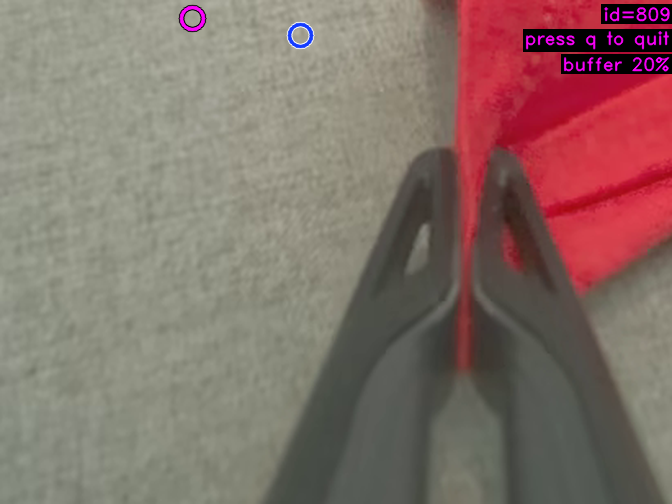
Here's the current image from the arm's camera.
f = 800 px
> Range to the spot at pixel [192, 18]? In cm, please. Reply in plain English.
Close to 15.0 cm.
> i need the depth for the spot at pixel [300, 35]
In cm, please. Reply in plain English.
Somewhere near 14.3 cm.
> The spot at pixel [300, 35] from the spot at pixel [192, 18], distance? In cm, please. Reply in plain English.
Around 2.2 cm, point to point.
